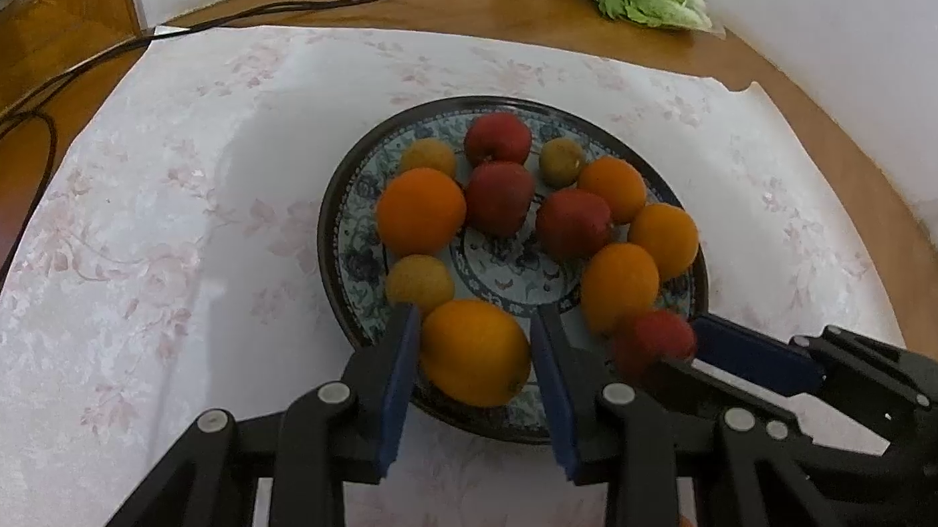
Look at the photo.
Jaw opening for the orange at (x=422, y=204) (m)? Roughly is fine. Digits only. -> 0.03
